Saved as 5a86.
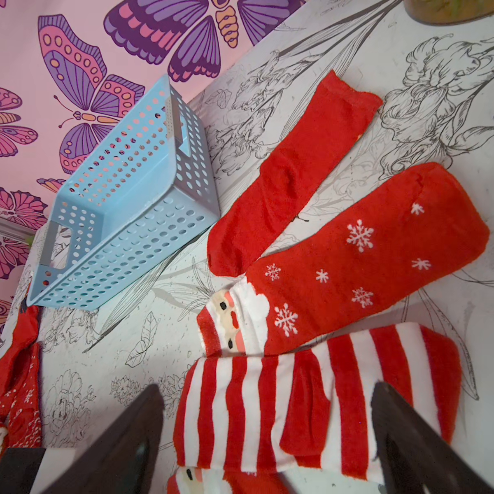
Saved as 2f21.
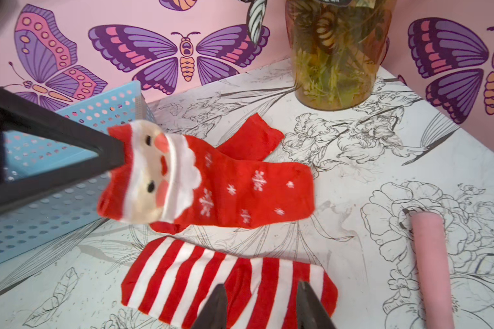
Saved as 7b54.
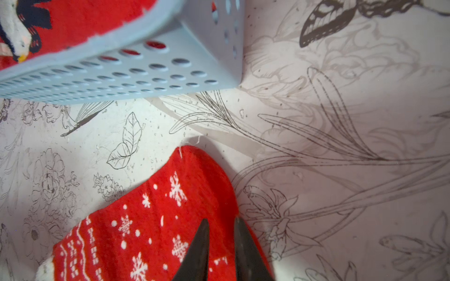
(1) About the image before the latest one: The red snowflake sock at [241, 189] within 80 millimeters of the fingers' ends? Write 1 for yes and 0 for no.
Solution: 0
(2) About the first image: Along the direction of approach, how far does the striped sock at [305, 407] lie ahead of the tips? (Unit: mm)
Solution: The along-axis distance from the fingertips to the striped sock at [305, 407] works out to 65 millimeters.
